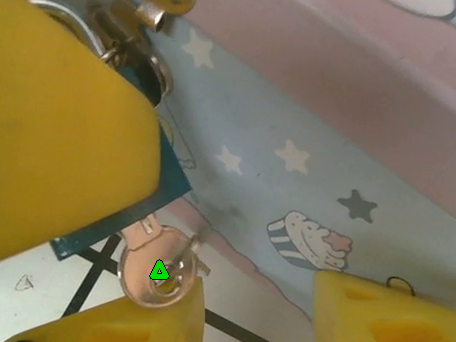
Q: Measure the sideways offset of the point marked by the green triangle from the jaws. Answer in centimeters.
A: left by 1.7
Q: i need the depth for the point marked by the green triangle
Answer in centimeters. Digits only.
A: 7.6
